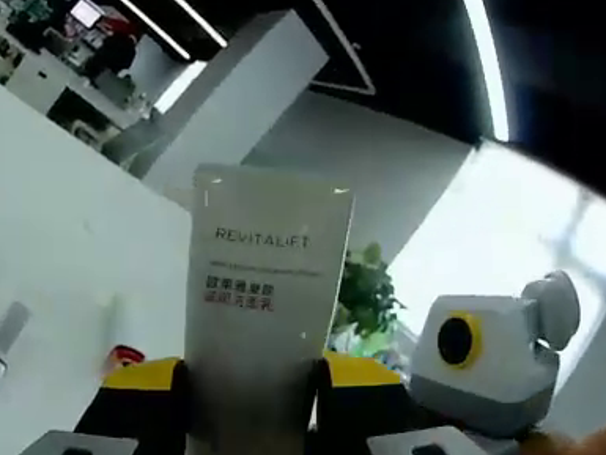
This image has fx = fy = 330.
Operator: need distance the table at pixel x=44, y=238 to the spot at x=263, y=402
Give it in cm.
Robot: Somewhere around 45.0 cm.
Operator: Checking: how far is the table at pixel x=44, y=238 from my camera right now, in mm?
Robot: Looks like 371 mm.
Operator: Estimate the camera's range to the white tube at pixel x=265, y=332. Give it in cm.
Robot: It's about 9.4 cm away.
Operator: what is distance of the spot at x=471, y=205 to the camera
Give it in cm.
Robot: 250.4 cm.
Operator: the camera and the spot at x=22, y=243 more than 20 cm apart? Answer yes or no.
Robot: Yes
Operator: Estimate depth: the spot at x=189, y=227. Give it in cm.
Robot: Somewhere near 109.9 cm.
